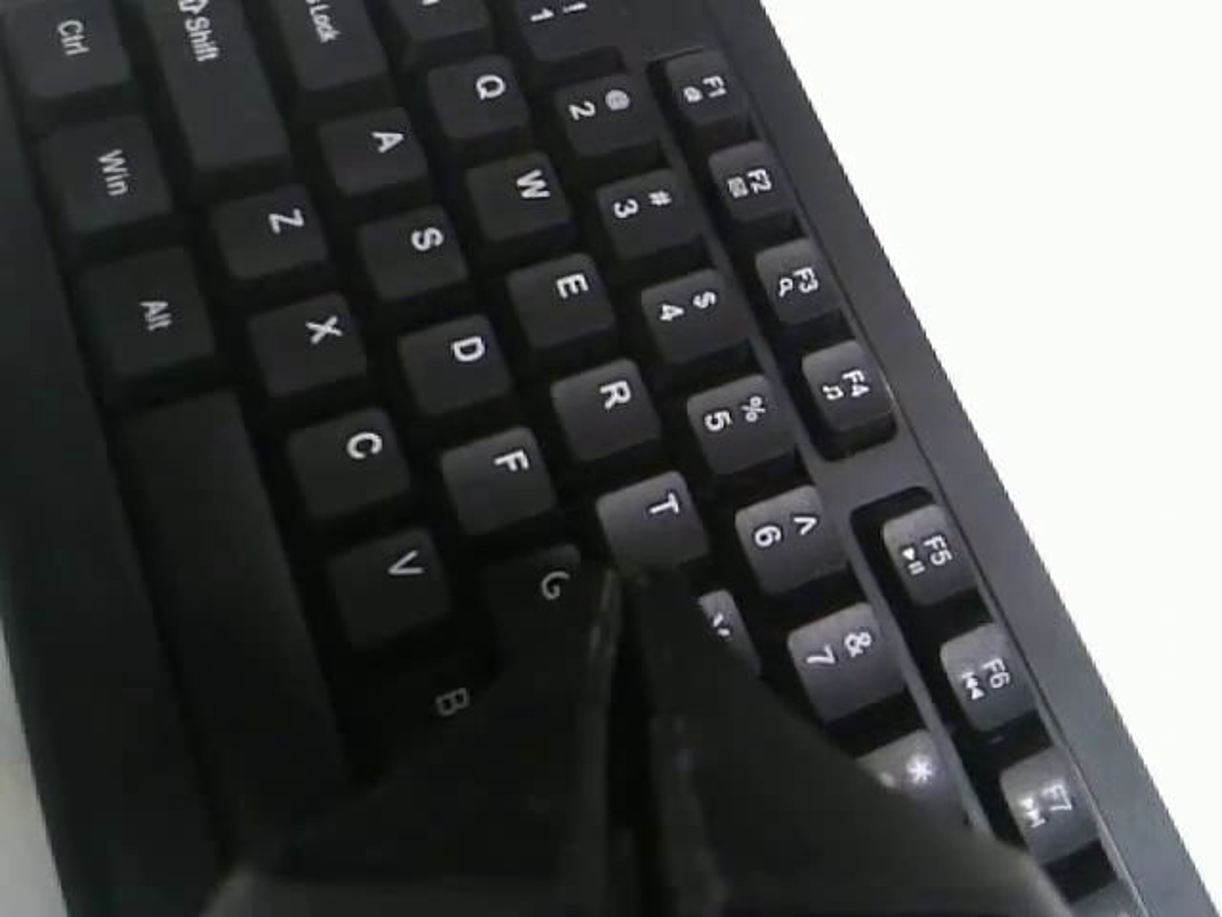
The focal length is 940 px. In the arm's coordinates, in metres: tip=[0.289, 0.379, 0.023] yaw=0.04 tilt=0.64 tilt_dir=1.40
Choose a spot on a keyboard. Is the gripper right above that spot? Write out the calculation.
Keyboard: at (417, 306)
Spot straight below the gripper: (605, 682)
Gap right in the image ≈ -0.030 m
Gap up in the image ≈ 0.055 m
Image right, in the arm's axes = (cos(yaw), sin(yaw)) = (cos(0.04), sin(0.04)) = (0.999, 0.040)
Image up, in the arm's axes = (-sin(yaw), cos(yaw)) = (-0.040, 0.999)
Move = gap right * image right + gap up * image up = -0.030 * (0.999, 0.040) + 0.055 * (-0.040, 0.999) = (-0.032, 0.054) m
Goal = tip + move = (0.289, 0.379) + (-0.032, 0.054) = (0.257, 0.433) m
Distance to move = sqrt((-0.032)^2 + 0.054^2) = 0.063 m
Lined up (within 0.02 m)? 0.063 >= 0.02, so no
